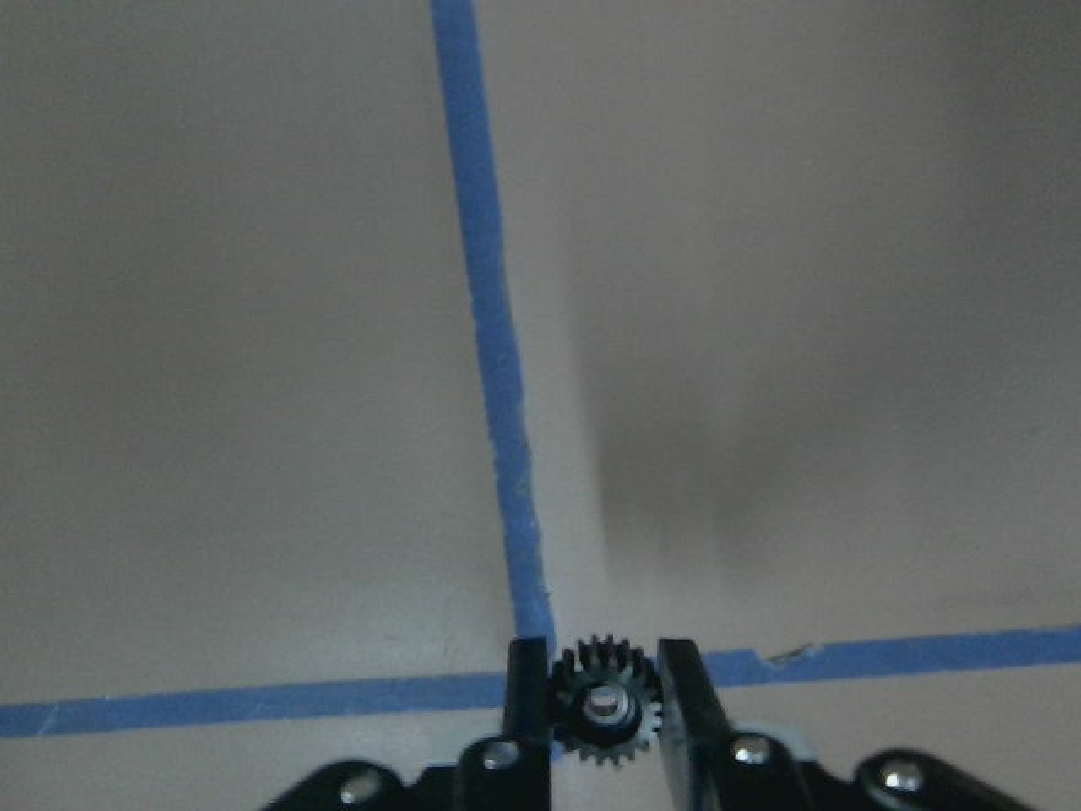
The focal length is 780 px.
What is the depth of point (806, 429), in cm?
18.9
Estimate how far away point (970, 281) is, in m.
0.180
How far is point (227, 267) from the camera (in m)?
0.193
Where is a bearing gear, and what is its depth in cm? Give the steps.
Position in the image: (605, 691)
Edges: (602, 640), (610, 758)
Size in pixels = sqrt((610 - 602)^2 + (758 - 640)^2) = 118 px
Actual size: about 2.3 cm
Depth = focal length * actual size / size in pixels = 780 * 2.3 / 118 = 15.2 cm
